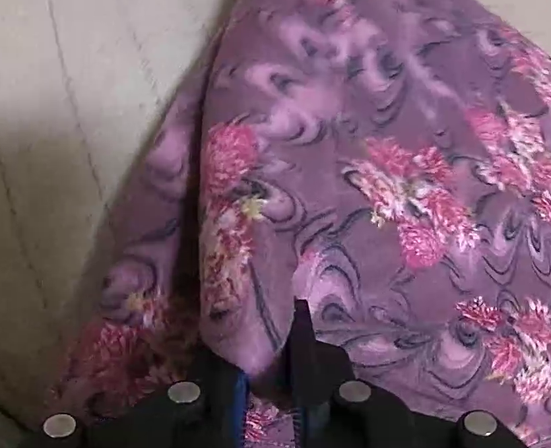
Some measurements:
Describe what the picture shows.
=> A dark gripper is at a folded purple cloth with pink flowers and swirling patterns, lying on a pale surface.
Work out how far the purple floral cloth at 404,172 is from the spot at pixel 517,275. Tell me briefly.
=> ~7.3 cm
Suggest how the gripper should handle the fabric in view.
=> Pinch a fold and lift gently.
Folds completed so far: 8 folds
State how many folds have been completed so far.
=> 8 folds have been completed so far.
